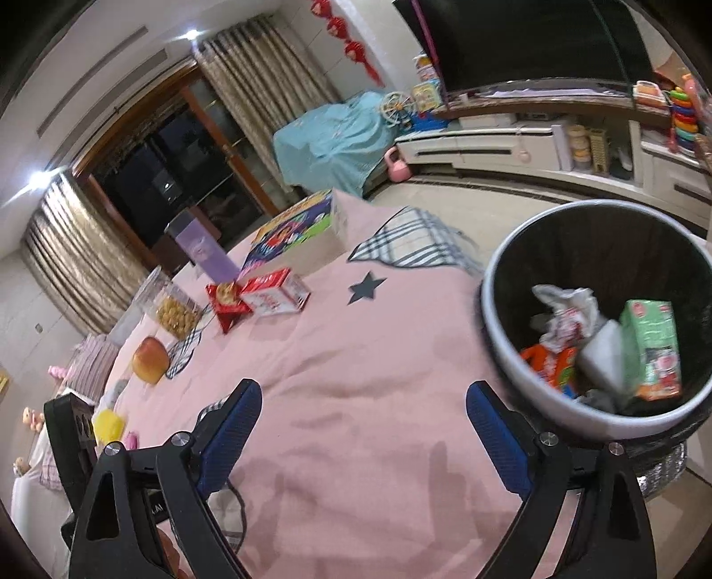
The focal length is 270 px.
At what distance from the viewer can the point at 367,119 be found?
158.7 centimetres

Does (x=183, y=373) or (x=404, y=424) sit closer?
(x=404, y=424)

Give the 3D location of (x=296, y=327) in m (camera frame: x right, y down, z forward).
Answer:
(-0.076, 0.024, 0.309)

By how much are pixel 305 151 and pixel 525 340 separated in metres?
2.11

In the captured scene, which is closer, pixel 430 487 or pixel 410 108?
pixel 430 487

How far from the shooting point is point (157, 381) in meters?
0.42

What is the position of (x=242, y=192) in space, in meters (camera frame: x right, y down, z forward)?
(-1.636, -1.544, 3.259)

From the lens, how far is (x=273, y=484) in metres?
0.17

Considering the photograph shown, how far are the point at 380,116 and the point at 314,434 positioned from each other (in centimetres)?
195.3

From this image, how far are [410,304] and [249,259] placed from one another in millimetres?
313

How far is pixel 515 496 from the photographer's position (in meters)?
0.10

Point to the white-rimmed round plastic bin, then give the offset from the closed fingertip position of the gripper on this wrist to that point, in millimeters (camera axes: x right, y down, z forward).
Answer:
[574,414], offset (97, 14, -38)

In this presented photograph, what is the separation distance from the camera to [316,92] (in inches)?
82.65

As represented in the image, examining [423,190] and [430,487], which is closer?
[430,487]

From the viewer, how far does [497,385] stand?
146mm

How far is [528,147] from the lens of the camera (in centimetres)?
89.7

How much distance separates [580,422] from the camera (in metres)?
0.09

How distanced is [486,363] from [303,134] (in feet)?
7.48
